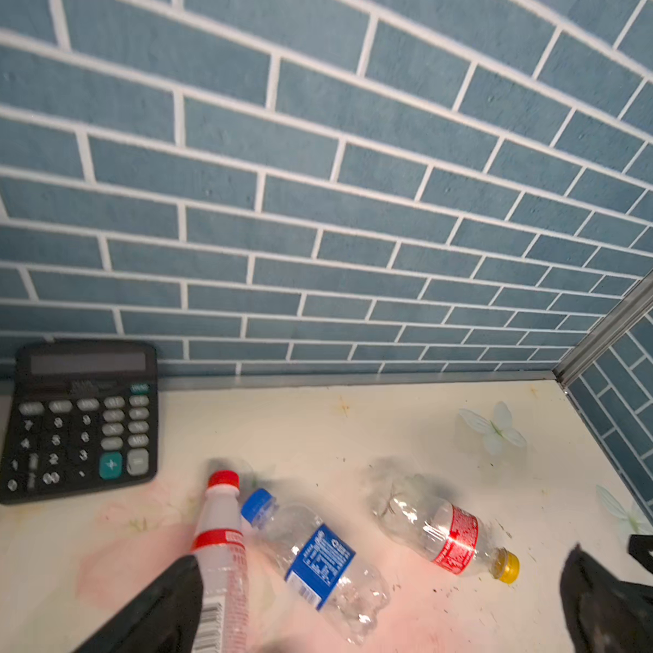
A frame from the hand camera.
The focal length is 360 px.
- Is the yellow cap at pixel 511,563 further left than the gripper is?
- no
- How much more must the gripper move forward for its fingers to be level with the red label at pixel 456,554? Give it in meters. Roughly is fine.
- 0.19 m
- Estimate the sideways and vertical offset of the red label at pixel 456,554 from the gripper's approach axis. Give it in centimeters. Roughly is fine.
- 8 cm to the right, 26 cm down
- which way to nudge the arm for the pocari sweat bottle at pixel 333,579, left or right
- left
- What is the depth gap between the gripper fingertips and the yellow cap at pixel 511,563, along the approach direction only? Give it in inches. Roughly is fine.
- 8 in
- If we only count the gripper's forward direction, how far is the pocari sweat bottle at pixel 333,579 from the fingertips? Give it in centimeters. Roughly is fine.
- 14 cm
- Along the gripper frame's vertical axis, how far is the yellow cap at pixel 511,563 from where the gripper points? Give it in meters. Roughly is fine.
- 0.28 m down
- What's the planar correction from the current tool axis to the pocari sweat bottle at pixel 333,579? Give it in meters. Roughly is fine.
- 0.04 m to the left, 0.22 m down
